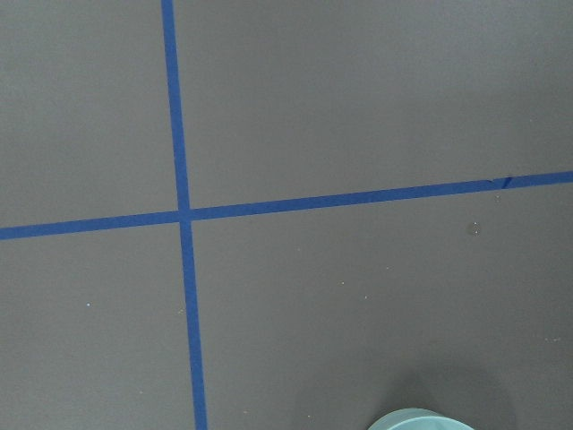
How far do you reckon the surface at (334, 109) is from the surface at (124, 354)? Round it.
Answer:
About 28 cm
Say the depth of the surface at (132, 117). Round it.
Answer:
About 36 cm
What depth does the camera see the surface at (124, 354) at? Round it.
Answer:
About 36 cm
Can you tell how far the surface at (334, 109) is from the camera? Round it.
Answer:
About 37 cm
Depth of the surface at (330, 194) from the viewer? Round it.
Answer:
About 36 cm
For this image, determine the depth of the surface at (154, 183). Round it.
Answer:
About 36 cm
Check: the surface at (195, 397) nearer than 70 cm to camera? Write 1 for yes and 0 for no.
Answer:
1
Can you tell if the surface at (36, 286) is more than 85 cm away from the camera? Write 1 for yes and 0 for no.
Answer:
0
